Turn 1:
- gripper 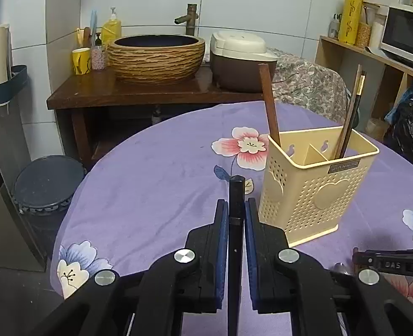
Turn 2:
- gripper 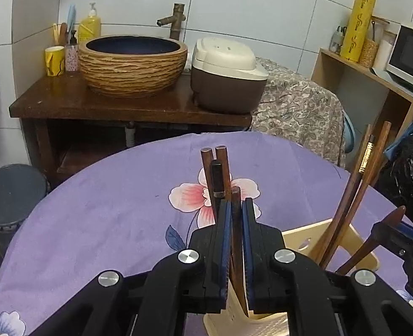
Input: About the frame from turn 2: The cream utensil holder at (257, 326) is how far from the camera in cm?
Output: around 16.1 cm
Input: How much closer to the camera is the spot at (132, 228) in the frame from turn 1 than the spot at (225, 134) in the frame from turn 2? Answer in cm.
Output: 22.4 cm
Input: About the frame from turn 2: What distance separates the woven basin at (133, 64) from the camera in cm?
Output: around 66.4 cm
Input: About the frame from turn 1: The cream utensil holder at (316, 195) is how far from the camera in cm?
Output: around 28.7 cm
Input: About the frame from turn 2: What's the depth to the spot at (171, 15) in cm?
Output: around 95.5 cm
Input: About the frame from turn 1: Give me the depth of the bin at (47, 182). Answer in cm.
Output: around 79.0 cm
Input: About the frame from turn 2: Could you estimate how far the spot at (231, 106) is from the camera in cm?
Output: around 74.3 cm
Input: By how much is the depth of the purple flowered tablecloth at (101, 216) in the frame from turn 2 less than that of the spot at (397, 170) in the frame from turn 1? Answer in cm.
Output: 12.1 cm
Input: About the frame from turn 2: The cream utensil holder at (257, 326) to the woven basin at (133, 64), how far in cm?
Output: around 68.7 cm
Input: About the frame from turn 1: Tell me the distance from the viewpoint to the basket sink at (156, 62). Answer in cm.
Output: around 78.8 cm
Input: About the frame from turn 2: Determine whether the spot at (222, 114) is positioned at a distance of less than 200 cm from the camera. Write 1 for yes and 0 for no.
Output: 1
